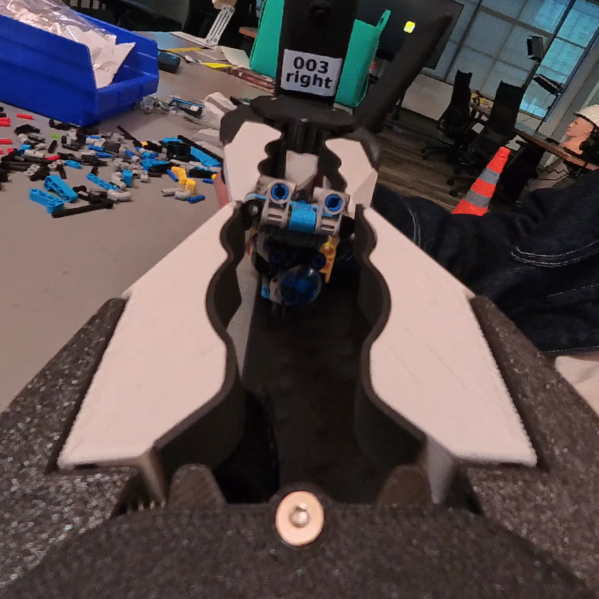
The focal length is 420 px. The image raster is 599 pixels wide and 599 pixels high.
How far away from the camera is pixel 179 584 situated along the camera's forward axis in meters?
0.051

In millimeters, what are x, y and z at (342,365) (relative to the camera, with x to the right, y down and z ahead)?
(28, 40, 278)

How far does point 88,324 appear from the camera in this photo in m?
0.087

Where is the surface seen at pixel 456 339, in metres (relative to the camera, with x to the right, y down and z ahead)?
(0.031, 0.007, 0.083)

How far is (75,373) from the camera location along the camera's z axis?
77 millimetres

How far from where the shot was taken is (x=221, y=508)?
0.185 ft

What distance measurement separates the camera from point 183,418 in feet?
0.231

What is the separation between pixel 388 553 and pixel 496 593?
1.2 centimetres

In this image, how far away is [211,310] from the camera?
91 mm

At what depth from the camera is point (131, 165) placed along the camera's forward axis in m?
0.452

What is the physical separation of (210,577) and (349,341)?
0.253 metres

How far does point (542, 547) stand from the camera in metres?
0.056

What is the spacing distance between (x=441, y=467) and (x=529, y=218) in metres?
0.420

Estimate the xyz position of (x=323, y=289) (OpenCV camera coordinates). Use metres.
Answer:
(0.020, -0.011, 0.348)

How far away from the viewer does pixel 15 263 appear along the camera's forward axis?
0.961 ft
